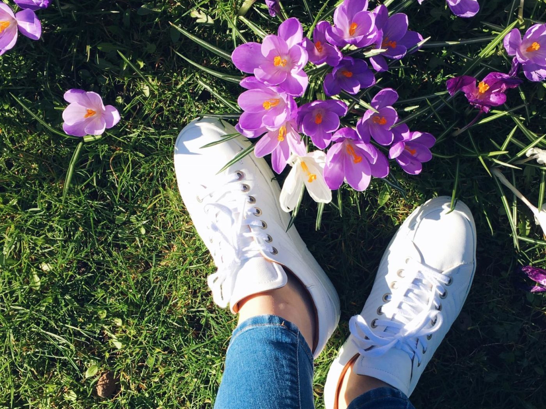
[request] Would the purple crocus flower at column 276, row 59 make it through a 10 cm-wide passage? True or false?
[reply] true
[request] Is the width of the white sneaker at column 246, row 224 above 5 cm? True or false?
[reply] true
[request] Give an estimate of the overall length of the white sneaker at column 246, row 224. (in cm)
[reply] about 28.1 cm
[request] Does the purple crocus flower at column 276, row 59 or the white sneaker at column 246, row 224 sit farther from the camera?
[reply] the white sneaker
